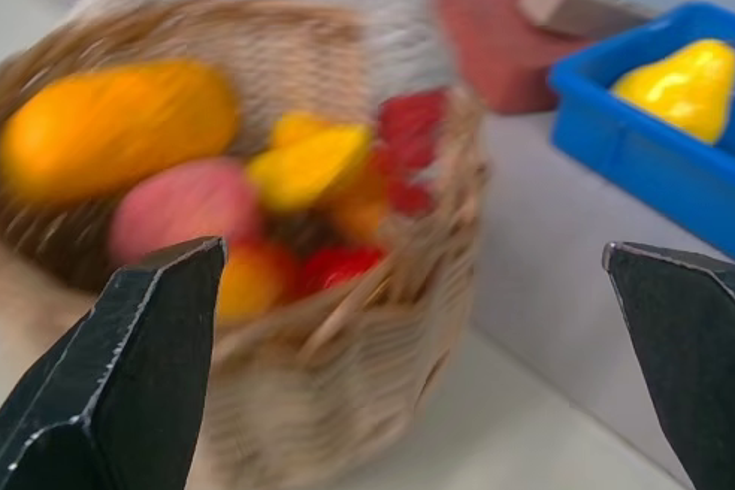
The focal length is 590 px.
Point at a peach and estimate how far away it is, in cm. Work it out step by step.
Location: (200, 199)
Edge pixels: (112, 222), (256, 193)
Apparent size = √((256 - 112)² + (222 - 193)²) = 147 px
Real size ≈ 5.7 cm
Depth = focal length · real size / apparent size = 590 · 5.7 / 147 = 22.9 cm
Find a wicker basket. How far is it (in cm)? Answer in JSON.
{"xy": [315, 386], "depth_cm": 15.5}
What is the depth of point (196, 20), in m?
0.281
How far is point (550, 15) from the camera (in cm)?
44.9
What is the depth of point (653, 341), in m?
0.089
